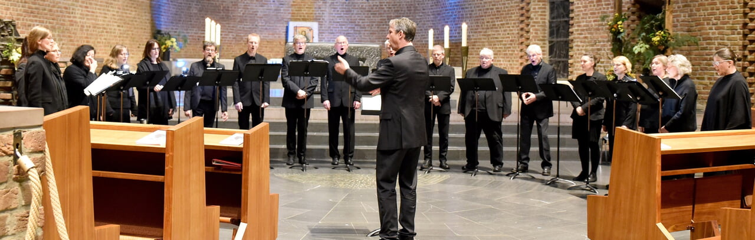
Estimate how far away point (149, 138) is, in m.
3.36
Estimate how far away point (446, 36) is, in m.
8.78
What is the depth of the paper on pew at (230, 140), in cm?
373.8
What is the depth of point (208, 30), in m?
8.93
